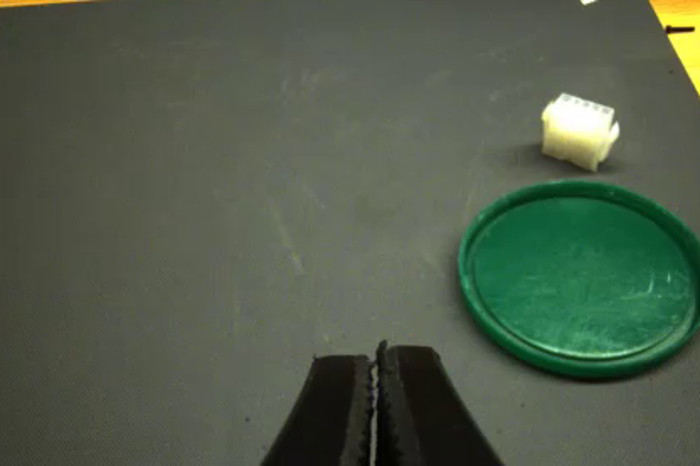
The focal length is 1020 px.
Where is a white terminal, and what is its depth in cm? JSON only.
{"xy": [579, 130], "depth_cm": 36.9}
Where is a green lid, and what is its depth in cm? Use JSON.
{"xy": [586, 275], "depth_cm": 33.5}
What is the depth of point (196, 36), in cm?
46.2
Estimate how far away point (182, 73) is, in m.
0.44
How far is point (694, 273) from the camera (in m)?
0.33
